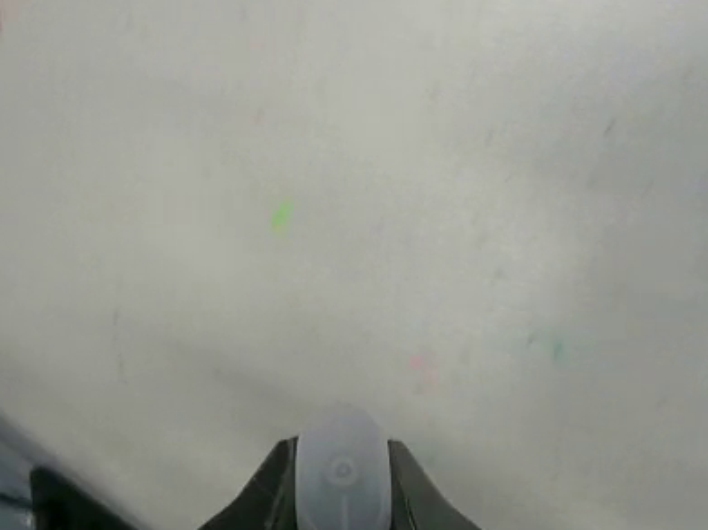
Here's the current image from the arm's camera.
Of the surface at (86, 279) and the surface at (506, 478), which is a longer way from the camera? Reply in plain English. In this photo, of the surface at (86, 279) and the surface at (506, 478), the more distant one is the surface at (86, 279).
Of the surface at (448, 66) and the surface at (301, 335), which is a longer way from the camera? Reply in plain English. In this photo, of the surface at (448, 66) and the surface at (301, 335), the more distant one is the surface at (301, 335).
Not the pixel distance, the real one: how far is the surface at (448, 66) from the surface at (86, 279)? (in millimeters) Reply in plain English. The vector from the surface at (448, 66) to the surface at (86, 279) has a length of 293 millimeters.
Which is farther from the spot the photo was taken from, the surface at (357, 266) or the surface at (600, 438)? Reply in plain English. Between the surface at (357, 266) and the surface at (600, 438), the one lying at greater depth is the surface at (357, 266).
